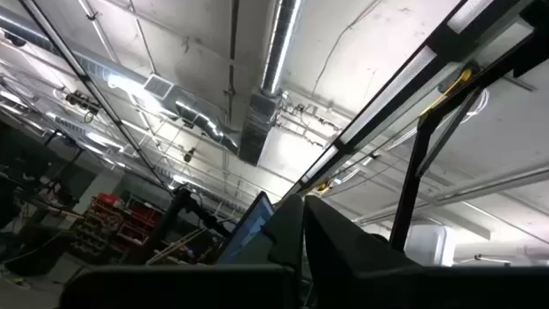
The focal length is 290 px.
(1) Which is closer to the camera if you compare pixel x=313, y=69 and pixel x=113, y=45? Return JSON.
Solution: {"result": "pixel x=313, y=69"}
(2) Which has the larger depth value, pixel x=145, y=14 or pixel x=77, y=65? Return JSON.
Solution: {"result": "pixel x=77, y=65"}
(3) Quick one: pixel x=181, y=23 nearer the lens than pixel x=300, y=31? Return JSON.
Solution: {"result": false}
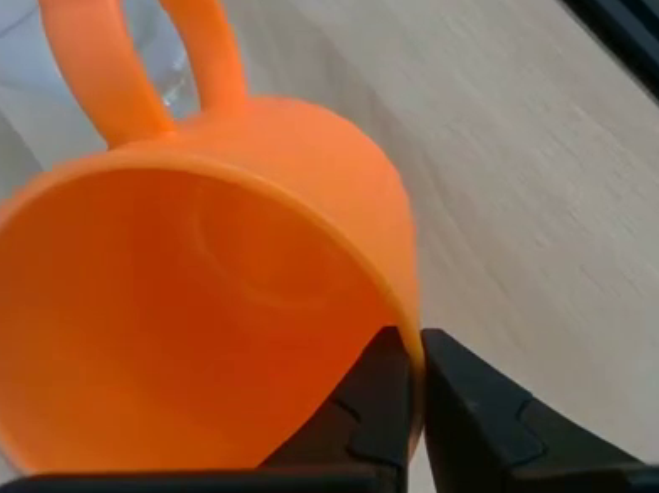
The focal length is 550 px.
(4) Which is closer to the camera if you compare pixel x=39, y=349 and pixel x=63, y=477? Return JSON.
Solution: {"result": "pixel x=63, y=477"}
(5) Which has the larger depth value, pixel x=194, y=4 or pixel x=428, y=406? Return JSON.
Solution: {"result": "pixel x=194, y=4"}
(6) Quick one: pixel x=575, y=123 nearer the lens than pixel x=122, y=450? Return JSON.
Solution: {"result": false}
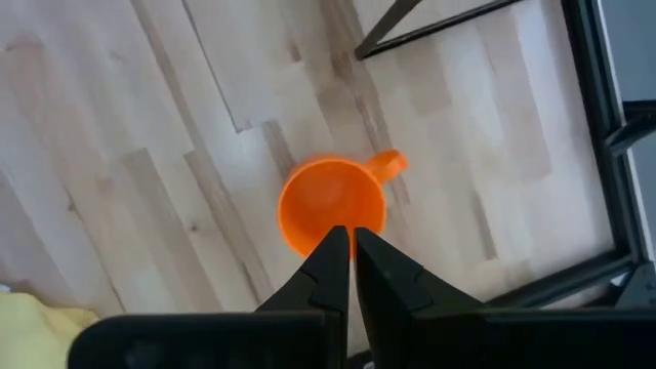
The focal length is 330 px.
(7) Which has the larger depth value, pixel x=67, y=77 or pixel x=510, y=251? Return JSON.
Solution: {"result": "pixel x=510, y=251"}
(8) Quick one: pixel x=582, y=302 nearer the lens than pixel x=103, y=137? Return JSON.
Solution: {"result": false}
